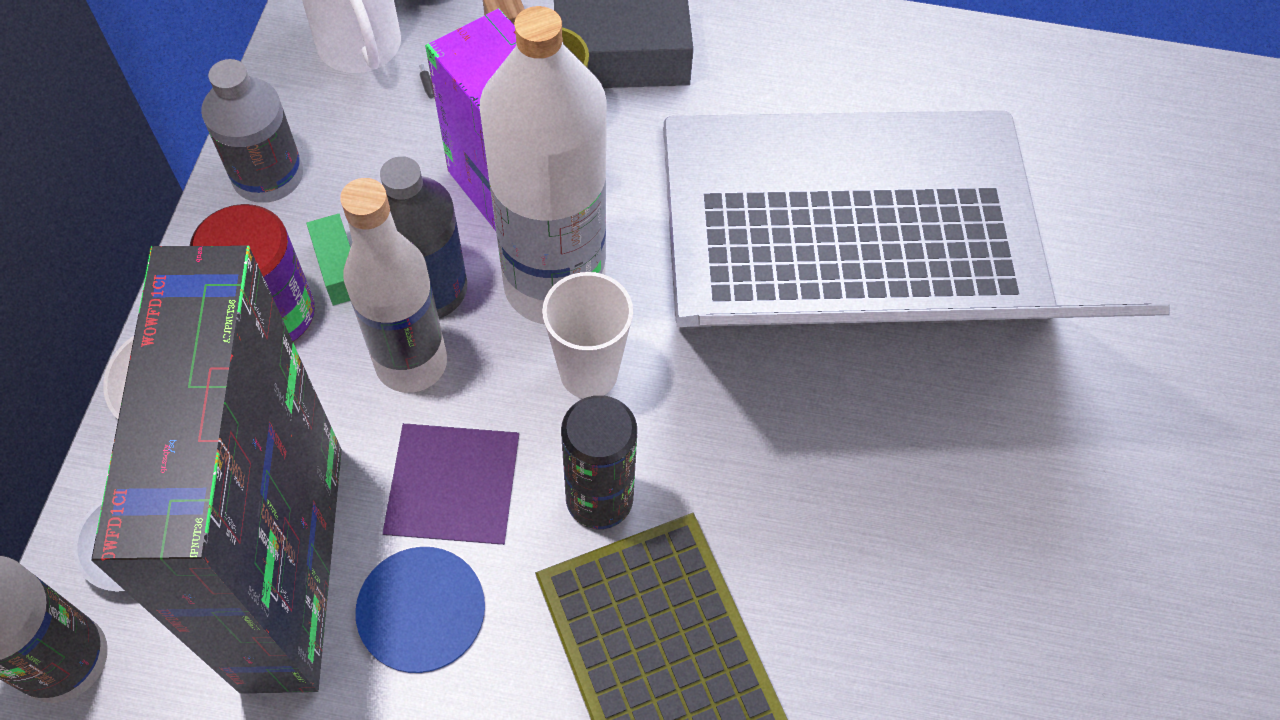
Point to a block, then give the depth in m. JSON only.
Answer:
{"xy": [331, 254], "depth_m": 1.029}

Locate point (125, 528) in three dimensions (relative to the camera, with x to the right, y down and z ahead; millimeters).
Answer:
(-266, 87, 638)

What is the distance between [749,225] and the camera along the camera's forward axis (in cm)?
107.9

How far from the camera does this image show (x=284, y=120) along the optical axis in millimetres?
1041

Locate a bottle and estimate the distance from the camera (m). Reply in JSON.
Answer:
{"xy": [251, 134], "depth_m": 1.011}

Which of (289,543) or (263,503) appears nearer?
(263,503)

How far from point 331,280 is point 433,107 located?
0.727 feet

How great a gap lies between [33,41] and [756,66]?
82.2cm

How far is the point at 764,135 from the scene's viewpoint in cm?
112.6

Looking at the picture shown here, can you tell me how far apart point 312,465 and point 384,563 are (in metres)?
0.10

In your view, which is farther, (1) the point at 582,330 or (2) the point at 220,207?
(2) the point at 220,207

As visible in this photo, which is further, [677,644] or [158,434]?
[677,644]

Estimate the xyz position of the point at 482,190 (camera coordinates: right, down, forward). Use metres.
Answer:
(-0.134, -0.144, 1.048)

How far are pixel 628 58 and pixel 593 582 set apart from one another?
0.49 meters

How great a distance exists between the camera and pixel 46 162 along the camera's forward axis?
4.765 feet

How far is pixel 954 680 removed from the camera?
0.91 meters

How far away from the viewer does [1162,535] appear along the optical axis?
96.6 centimetres

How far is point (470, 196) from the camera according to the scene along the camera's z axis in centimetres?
109.1

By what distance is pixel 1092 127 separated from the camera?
115.6 cm
